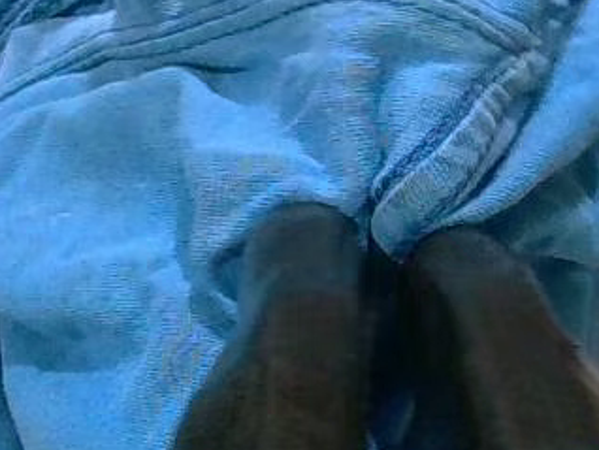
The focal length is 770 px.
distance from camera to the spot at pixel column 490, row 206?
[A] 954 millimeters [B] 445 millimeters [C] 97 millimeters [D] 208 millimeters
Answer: C
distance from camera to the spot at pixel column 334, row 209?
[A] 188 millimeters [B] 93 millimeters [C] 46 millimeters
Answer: B
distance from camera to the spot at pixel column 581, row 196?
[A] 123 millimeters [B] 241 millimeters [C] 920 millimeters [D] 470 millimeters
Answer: A
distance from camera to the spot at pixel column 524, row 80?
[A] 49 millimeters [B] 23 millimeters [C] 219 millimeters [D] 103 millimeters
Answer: D
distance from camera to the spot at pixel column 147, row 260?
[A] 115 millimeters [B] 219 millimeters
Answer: A
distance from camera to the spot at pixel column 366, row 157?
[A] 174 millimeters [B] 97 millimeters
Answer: B
